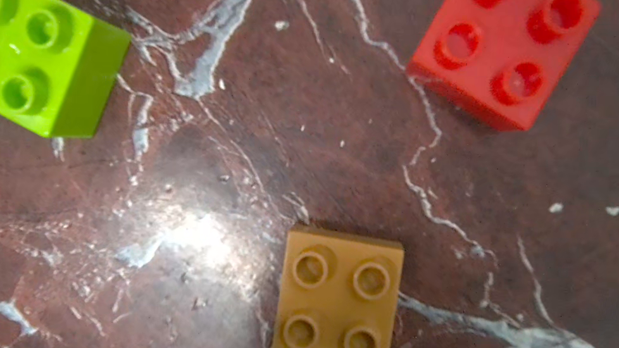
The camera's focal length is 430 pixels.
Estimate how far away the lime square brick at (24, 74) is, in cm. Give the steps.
Actual size ≈ 3.0 cm
Edge pixels: (4, 117), (61, 0)
Apparent size = √((61 - 4)² + (117 - 0)²) = 130 px
Distance from the camera = focal length × actual size / apparent size = 430 × 3.0 / 130 = 9.9 cm
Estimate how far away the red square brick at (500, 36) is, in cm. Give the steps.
Actual size ≈ 3.2 cm
Edge pixels: (443, 2), (562, 74)
Apparent size = √((562 - 443)² + (74 - 2)²) = 139 px
Distance from the camera = focal length × actual size / apparent size = 430 × 3.2 / 139 = 9.9 cm
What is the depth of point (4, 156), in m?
0.13
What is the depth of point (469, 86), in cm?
10.0
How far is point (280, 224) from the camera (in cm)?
12.5
